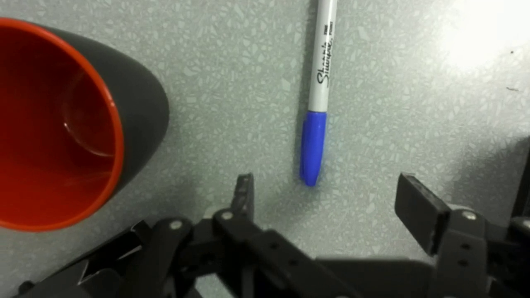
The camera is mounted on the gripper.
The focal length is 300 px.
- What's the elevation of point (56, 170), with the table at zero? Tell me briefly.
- Its height is 3.8 cm.
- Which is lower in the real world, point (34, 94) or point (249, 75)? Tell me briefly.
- Point (249, 75) is lower.
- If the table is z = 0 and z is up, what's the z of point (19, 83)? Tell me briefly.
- It's 4.2 cm up.
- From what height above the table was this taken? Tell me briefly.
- The camera is at 20.3 cm.
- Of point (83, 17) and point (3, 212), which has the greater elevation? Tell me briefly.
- Point (3, 212) is higher.
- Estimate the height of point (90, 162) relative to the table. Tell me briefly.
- Its height is 1.8 cm.
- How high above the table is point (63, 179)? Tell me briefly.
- Its height is 4.3 cm.
